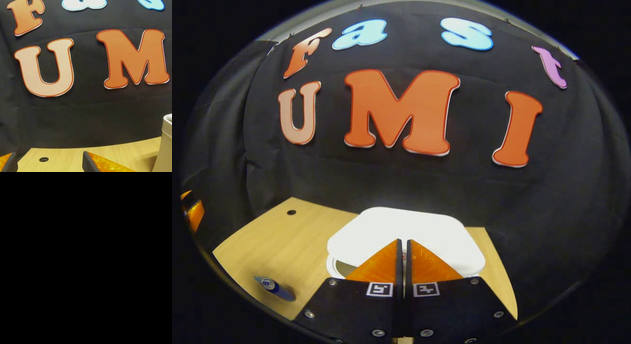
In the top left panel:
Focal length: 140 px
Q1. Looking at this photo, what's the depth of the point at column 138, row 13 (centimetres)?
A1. The point at column 138, row 13 sits about 56.9 cm away.

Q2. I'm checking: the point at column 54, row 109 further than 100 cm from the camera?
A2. Nope

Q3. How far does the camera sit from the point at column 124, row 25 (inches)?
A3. That's 24.0 in.

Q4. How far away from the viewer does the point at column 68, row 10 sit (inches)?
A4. 24.3 in.

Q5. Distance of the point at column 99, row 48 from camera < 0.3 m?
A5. Nope

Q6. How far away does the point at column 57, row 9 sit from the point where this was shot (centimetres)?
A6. 61.7 cm from the camera.

